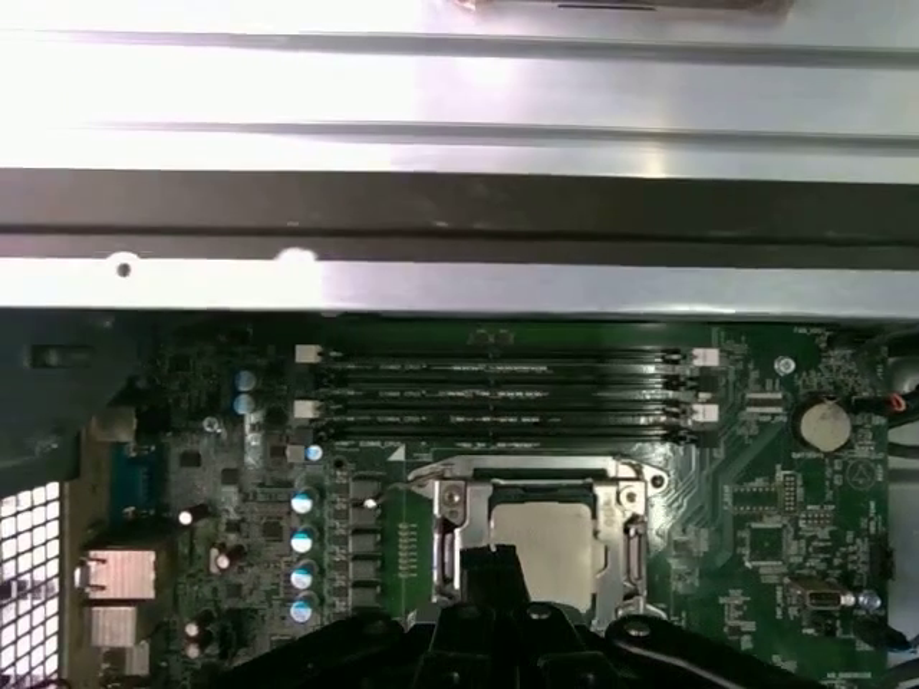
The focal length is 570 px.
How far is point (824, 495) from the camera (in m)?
0.228
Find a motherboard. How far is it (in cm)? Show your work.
Pixel: (681, 472)
Edge pixels: (111, 501), (886, 500)
Apparent size = √((886 - 111)² + (501 - 500)²) = 775 px
Actual size ≈ 30.4 cm
Depth = focal length × actual size / apparent size = 570 × 30.4 / 775 = 22.4 cm
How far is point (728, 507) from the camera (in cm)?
22.7
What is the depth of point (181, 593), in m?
0.221
